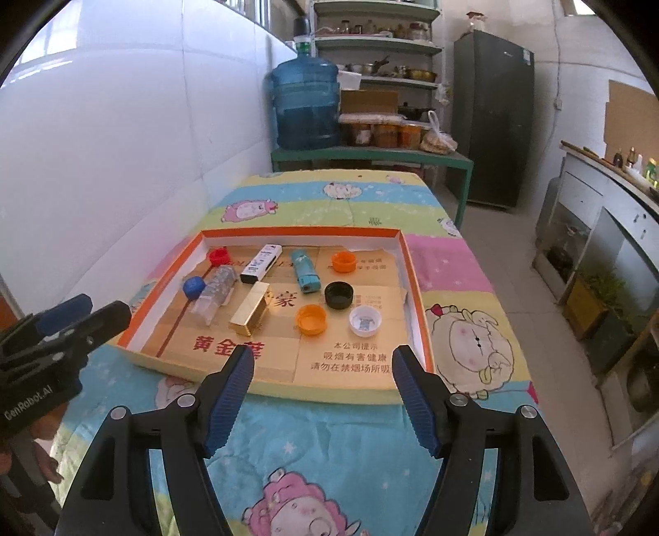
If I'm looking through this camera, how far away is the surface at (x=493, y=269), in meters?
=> roughly 1.144 m
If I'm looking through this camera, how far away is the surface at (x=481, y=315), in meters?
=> roughly 0.249 m
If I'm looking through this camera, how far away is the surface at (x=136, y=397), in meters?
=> roughly 0.181 m
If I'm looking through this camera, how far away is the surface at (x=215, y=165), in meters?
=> roughly 0.527 m
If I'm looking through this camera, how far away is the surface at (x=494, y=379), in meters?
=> roughly 0.188 m
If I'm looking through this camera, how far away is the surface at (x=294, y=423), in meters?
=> roughly 0.176 m
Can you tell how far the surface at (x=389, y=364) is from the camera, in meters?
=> roughly 0.212 m
